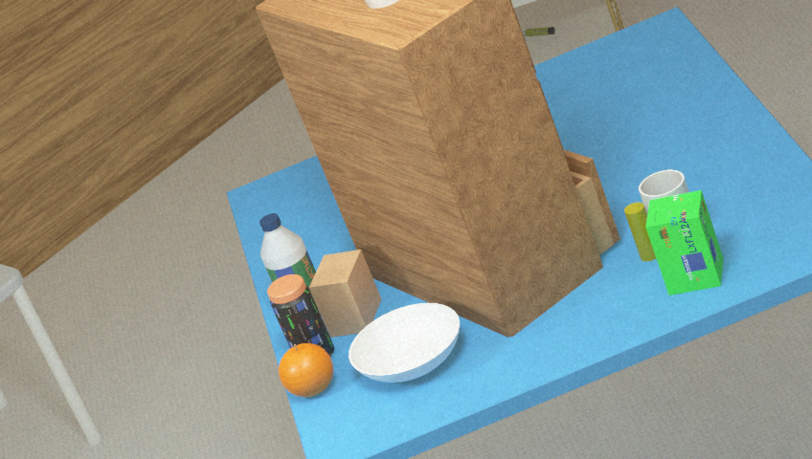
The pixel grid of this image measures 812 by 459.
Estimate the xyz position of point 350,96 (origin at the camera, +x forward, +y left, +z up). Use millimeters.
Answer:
(3069, 77, 187)

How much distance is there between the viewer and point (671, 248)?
3018 mm

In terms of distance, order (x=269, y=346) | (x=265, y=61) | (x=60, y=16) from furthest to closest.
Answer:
1. (x=265, y=61)
2. (x=60, y=16)
3. (x=269, y=346)

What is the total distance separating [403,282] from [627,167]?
0.402m

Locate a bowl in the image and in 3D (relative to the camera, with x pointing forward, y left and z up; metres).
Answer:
(405, 342), at (3.179, 0.001, -0.164)

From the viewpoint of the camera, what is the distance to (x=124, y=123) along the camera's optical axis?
5.807 meters

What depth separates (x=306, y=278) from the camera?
129.88 inches

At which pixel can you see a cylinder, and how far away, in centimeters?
(640,230), 312.7 centimeters

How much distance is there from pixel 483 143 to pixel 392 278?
1.296 ft

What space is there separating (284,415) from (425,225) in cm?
168.0

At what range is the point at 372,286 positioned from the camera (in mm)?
3288

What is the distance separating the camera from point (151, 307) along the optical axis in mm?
5314

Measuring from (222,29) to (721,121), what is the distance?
277.7 centimetres

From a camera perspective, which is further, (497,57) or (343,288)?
(343,288)

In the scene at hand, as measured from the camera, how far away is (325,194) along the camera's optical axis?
3654 mm

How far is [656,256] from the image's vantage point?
3.030 metres

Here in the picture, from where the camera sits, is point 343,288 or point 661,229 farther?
point 343,288

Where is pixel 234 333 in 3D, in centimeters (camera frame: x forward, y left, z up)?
(508.1, 39.8, -24.0)

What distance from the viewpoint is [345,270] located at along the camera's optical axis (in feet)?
10.600
